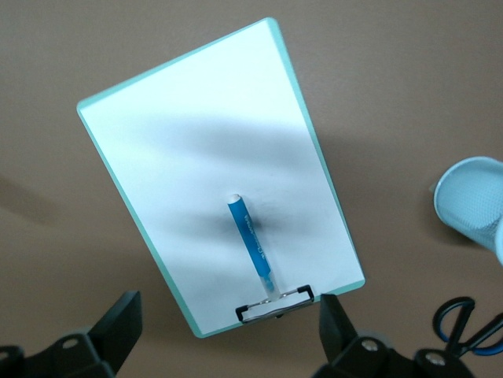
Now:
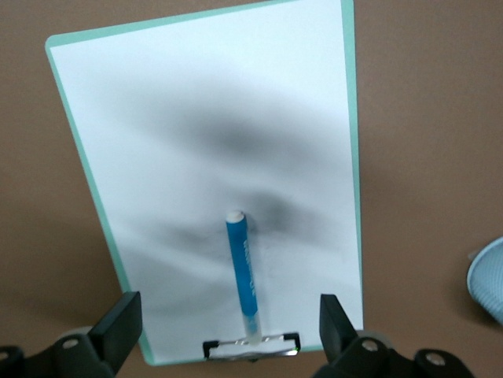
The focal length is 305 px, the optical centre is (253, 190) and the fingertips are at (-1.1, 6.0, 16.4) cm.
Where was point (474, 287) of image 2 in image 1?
[443, 214]
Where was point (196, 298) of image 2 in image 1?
[222, 272]
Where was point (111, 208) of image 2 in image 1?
[143, 215]
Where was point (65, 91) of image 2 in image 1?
[95, 138]
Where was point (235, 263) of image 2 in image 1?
[242, 235]
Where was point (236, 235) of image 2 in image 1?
[237, 212]
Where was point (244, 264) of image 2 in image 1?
[250, 234]
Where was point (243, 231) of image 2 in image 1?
[242, 209]
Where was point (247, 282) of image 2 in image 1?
[255, 248]
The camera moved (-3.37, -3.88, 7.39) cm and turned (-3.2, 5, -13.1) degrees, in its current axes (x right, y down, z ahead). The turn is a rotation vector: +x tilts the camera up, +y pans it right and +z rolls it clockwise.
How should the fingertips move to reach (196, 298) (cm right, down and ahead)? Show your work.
Same point in image 1: (222, 272)
Lens distortion: small
Without the rotation = (222, 272) rotated by (3.2, -5, 13.1) degrees = (180, 243)
Shift in y = 243 - 298 = -55 px
Pixels from centre = 243 - 190 = 53 px
Depth = (focal length × move down - pixels from centre × move ahead) / shift = (305 × (-3.88) - 53 × 7.39) / (-55) = (-1183.4 - 391.67) / (-55) = -1575.07 / (-55) = 28.6 cm
Right of the camera = (x - centre x) × depth / focal length = (196 - 253) × 28.6 / 305 = -5.3 cm
Down from the camera = (y - centre y) × depth / focal length = (298 - 190) × 28.6 / 305 = 10.1 cm
From the fingertips = (right, down, depth) - fingertips = (-5.3, 10.1, 28.6) - (-1.1, 6.0, 16.4) = (-4.2, 4.1, 12.2) cm
Between the fingers? no
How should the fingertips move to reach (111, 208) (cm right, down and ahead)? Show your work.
Same point in image 1: (143, 215)
Lens distortion: small
Without the rotation = (143, 215) rotated by (3.2, -5, 13.1) degrees = (111, 169)
Shift in y = 169 - 208 = -39 px
Pixels from centre = 169 - 190 = -21 px
Depth = (focal length × move down - pixels from centre × move ahead) / shift = (305 × (-3.88) - (-21) × 7.39) / (-39) = (-1183.4 - (-155.19)) / (-39) = -1028.21 / (-39) = 26.4 cm
Right of the camera = (x - centre x) × depth / focal length = (111 - 253) × 26.4 / 305 = -12.3 cm
Down from the camera = (y - centre y) × depth / focal length = (208 - 190) × 26.4 / 305 = 1.6 cm
From the fingertips = (right, down, depth) - fingertips = (-12.3, 1.6, 26.4) - (-1.1, 6.0, 16.4) = (-11.2, -4.4, 10.0) cm
Between the fingers? no
